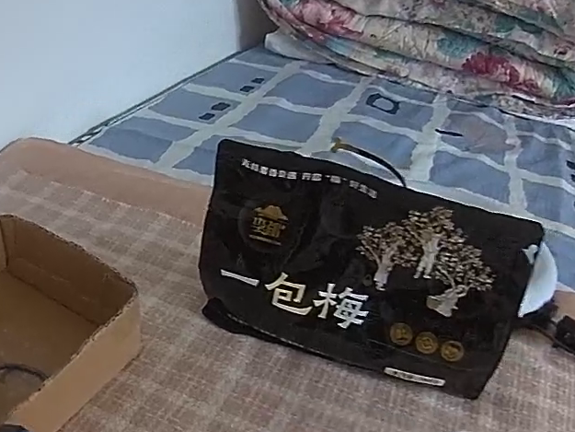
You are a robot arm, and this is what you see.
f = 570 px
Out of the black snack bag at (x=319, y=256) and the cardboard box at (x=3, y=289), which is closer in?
black snack bag
